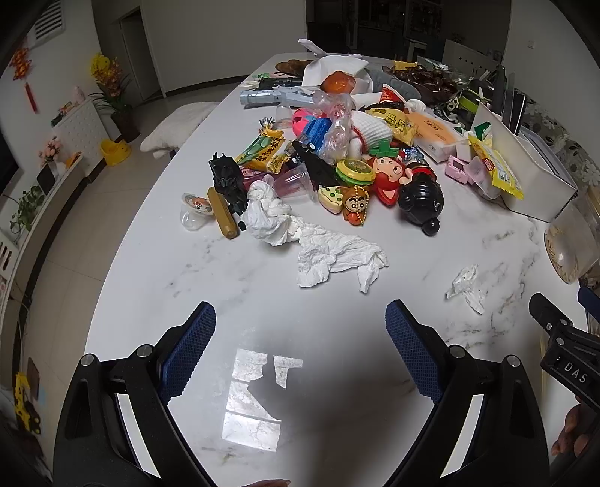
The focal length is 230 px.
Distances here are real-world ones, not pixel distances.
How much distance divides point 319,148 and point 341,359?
214mm

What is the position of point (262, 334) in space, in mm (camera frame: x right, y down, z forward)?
(-35, 81, 192)

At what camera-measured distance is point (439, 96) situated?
41.8 cm

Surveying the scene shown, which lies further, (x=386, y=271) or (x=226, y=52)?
(x=226, y=52)

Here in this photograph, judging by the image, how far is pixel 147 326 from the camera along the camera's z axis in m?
0.193

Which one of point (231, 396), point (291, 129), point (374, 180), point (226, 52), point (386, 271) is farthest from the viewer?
point (226, 52)

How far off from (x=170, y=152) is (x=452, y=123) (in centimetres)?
138.0

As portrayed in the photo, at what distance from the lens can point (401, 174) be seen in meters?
0.248

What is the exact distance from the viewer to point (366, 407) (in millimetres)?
151

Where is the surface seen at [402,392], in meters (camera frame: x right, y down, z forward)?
(0.087, 0.129, 0.155)

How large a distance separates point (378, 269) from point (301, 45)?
3354mm

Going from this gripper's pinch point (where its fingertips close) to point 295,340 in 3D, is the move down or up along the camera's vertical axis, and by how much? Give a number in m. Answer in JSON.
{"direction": "down", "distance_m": 0.050}

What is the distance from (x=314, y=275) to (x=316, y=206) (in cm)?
9.2

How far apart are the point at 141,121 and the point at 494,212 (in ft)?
11.774

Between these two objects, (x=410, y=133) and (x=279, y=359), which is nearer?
(x=279, y=359)

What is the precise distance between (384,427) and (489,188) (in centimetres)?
33.2

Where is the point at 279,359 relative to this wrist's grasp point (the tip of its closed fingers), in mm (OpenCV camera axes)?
(-18, 64, 49)

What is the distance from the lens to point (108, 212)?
132.3 centimetres

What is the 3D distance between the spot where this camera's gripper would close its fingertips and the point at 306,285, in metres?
0.084

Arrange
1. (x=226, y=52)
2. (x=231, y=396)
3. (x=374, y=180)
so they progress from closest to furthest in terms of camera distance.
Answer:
(x=231, y=396), (x=374, y=180), (x=226, y=52)

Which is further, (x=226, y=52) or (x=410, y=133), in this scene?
(x=226, y=52)

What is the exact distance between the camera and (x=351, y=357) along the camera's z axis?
0.583ft

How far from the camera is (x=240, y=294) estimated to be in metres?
0.213

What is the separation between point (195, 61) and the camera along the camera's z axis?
7.711ft

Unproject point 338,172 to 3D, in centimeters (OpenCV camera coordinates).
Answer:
(4.0, -7.8, 24.1)

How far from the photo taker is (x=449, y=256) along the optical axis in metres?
0.227

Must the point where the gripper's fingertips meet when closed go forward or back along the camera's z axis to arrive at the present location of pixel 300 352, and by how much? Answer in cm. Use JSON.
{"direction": "forward", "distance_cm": 5.2}
